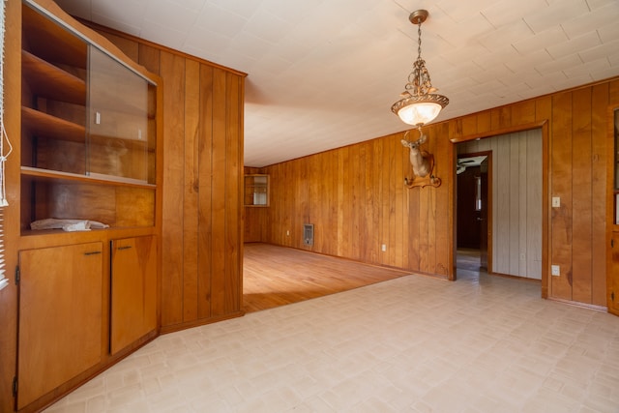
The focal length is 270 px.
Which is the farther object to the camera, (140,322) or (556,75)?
(556,75)

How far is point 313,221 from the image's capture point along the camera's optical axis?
6.99m

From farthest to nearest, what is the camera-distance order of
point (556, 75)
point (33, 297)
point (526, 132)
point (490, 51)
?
point (526, 132), point (556, 75), point (490, 51), point (33, 297)

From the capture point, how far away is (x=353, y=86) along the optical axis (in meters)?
3.14

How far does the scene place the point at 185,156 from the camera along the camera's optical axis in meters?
2.46

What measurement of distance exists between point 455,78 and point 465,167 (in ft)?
20.7

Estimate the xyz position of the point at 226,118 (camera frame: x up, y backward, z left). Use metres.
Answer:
(0.88, -2.71, 0.82)

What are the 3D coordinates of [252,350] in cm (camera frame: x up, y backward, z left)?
(-110, -207, 43)

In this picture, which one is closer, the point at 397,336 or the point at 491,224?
the point at 397,336

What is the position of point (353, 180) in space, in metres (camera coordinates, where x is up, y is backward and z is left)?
(0.57, -5.88, -0.95)

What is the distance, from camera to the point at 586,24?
80.9 inches

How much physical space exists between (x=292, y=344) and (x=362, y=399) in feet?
2.54

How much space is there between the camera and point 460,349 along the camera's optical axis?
208 cm

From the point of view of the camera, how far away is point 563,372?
1.79 meters

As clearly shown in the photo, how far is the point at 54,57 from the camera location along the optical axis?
1.88m

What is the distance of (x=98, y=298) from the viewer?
1.74 m

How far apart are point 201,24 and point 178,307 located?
233 centimetres

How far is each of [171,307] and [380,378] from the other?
5.91 feet

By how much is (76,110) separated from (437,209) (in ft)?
14.9

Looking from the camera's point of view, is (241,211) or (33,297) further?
(241,211)

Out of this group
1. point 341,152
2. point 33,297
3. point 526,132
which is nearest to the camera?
point 33,297

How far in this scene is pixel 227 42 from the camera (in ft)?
7.50

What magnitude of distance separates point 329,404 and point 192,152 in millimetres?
2222
